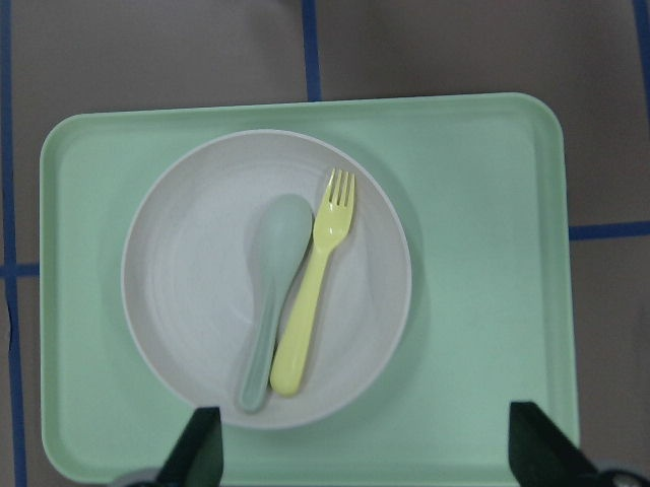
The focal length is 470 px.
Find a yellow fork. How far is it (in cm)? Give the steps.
Pixel: (332, 220)
Opposite edges: (279, 392), (348, 173)
Apparent size = √((348 − 279)² + (392 − 173)²) = 230 px
Real size ≈ 16.0 cm
Distance from the camera = focal length × real size / apparent size = 470 × 16.0 / 230 = 32.7 cm
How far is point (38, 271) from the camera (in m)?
0.359
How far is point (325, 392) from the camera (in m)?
0.332
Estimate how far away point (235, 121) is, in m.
0.351
